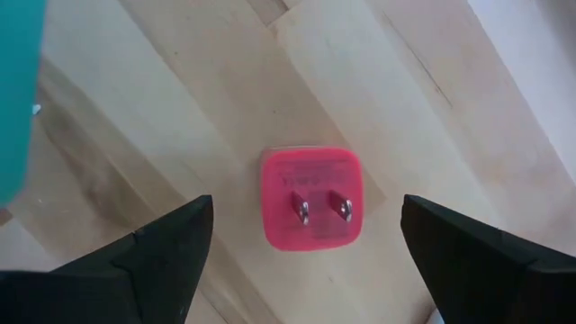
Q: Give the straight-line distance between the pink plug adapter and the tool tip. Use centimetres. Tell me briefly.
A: I'd put it at 1.4cm.
